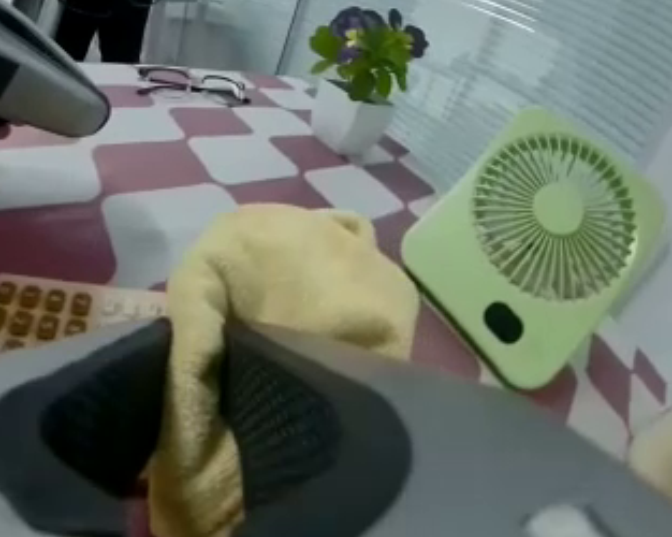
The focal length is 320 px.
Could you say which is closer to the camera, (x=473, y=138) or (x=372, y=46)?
(x=372, y=46)

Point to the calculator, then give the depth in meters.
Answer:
(33, 314), 0.102 meters

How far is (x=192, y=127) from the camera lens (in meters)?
0.259

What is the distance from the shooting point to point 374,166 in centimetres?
36.0

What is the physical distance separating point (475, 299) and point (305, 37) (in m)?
1.061

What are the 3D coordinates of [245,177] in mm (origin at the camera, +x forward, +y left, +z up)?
(242, 68, 70)

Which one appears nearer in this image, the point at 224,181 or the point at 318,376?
the point at 318,376

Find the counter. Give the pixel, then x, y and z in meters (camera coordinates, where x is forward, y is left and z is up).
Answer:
(159, 177), at (0.195, 0.119, 0.059)

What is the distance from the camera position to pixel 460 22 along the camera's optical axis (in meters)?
0.647

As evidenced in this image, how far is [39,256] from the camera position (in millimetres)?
116

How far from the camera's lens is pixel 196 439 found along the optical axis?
0.107 meters

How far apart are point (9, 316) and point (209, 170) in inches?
6.77

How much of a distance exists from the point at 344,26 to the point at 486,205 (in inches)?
8.53

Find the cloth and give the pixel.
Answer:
[286, 258]

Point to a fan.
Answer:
[542, 241]

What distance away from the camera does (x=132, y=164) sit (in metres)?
0.190

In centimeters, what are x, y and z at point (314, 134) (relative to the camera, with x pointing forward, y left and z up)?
(35.3, 1.8, 14.9)

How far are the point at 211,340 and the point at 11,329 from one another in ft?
0.282

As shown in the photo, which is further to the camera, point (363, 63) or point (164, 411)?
point (363, 63)

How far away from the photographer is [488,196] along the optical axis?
0.234 metres

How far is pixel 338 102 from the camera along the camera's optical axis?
1.002 ft
